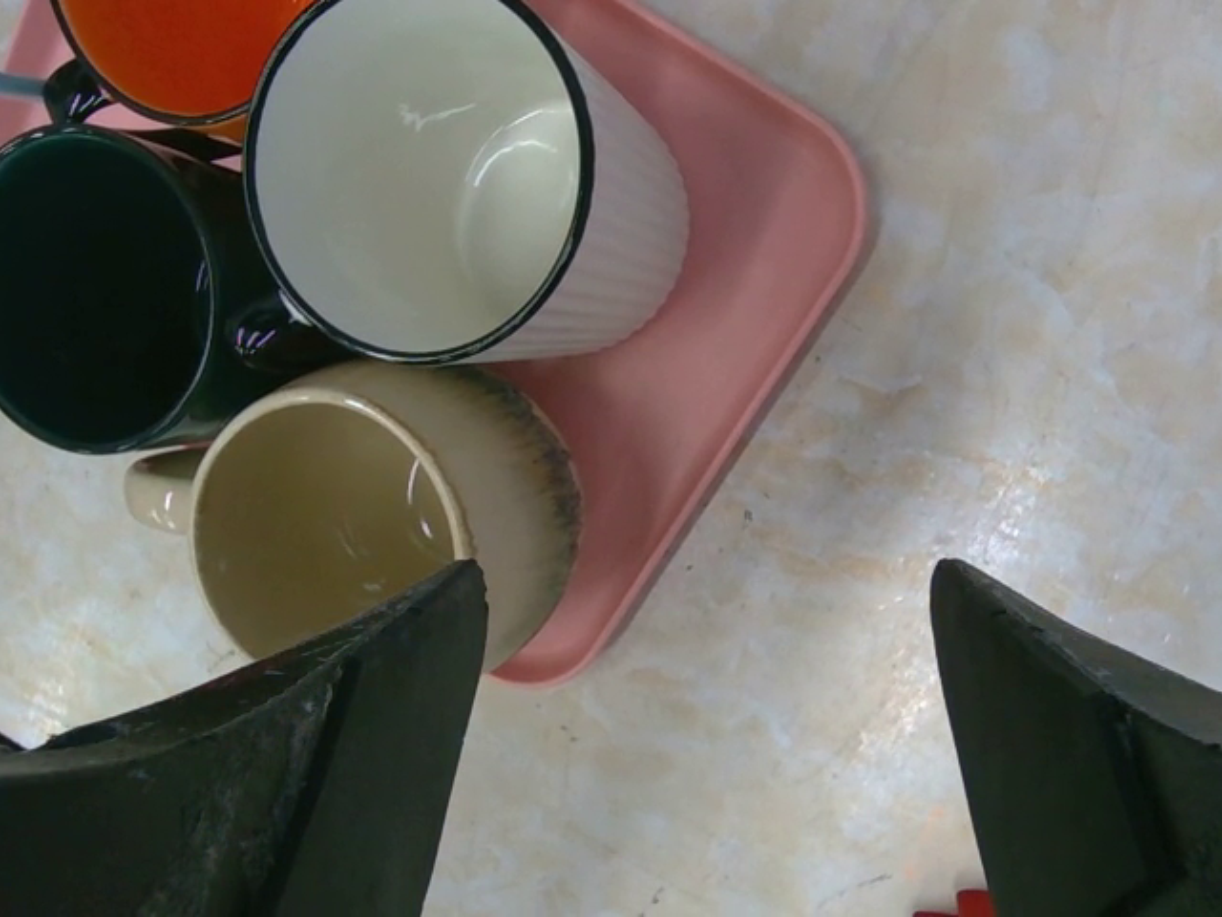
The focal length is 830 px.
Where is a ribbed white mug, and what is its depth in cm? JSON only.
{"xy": [468, 186], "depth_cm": 28.5}
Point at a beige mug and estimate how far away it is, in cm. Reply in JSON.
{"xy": [388, 472], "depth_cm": 25.9}
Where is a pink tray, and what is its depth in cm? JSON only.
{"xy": [653, 405], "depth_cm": 28.4}
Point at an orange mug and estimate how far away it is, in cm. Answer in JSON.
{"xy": [170, 62], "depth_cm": 22.1}
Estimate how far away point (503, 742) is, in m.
0.315
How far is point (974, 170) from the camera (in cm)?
25.5
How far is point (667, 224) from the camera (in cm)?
24.5
